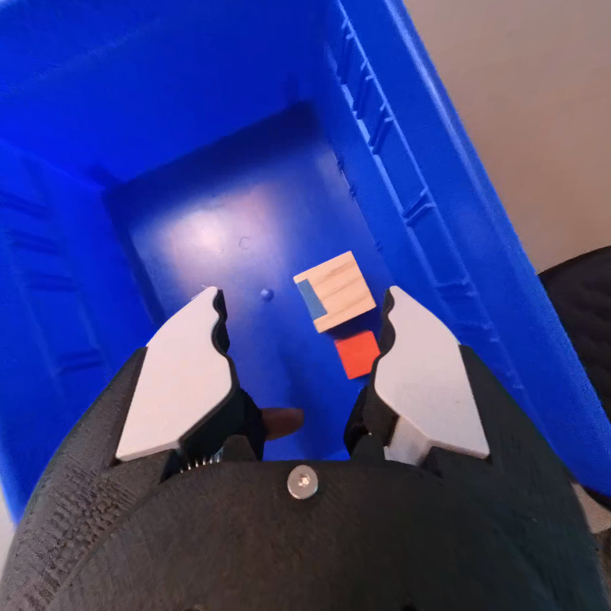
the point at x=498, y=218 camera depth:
9.5 centimeters
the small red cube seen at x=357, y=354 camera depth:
16.8 centimeters
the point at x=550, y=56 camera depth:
19.9 centimeters
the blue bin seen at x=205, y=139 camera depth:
20.0 centimeters
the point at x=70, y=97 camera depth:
14.4 centimeters
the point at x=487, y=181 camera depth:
9.6 centimeters
